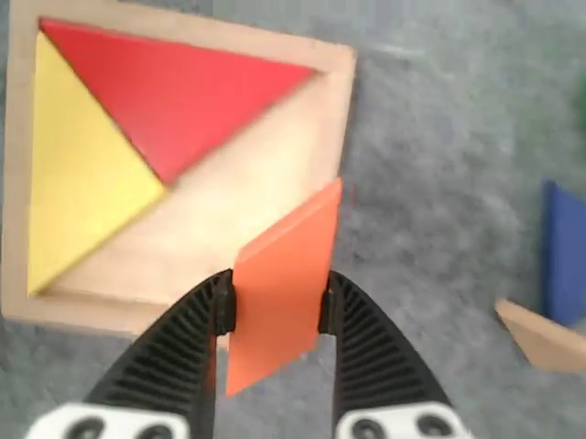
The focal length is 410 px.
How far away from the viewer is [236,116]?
0.15 meters

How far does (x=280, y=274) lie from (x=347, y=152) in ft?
0.22

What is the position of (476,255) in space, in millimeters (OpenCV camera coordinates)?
(73, 15, 174)

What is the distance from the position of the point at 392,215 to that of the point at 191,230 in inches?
3.21

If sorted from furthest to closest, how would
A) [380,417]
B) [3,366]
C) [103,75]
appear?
[3,366], [103,75], [380,417]

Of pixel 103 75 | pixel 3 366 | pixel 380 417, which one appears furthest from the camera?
pixel 3 366

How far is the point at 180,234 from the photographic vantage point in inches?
6.50

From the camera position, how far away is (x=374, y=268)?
0.568 feet

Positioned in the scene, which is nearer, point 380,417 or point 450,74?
point 380,417

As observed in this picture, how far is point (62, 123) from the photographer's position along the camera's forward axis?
14.9cm

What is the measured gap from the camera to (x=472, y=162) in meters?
0.17

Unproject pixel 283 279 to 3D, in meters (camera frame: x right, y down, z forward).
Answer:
(-0.005, 0.017, 0.120)

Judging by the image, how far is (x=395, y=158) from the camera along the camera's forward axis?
16.5cm

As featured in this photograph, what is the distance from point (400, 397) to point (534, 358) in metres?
0.13

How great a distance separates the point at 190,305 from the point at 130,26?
0.340 feet

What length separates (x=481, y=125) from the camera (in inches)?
6.48

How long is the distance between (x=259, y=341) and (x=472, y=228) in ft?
0.33

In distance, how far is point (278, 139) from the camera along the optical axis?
16.0cm

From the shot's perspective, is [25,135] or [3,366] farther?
[3,366]

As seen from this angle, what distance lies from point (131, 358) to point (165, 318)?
0.046ft

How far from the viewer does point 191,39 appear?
14.9cm

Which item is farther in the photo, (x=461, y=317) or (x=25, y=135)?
(x=461, y=317)

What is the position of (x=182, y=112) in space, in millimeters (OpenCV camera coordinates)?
(-43, -39, 150)
